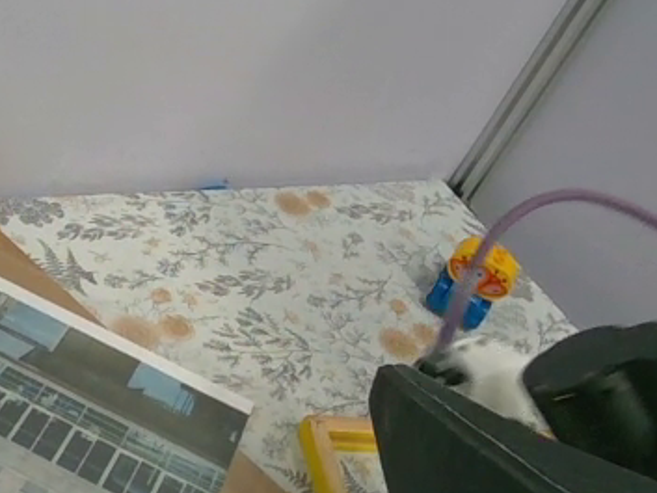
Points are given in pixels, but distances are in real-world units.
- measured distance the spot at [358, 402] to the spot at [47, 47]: 39.9 cm
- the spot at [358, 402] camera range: 70.7 cm
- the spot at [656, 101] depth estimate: 92.4 cm
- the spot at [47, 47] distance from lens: 63.2 cm
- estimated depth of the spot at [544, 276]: 103.5 cm
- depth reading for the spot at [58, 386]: 57.5 cm
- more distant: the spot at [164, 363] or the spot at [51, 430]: The spot at [164, 363]
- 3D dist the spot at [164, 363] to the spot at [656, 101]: 59.7 cm
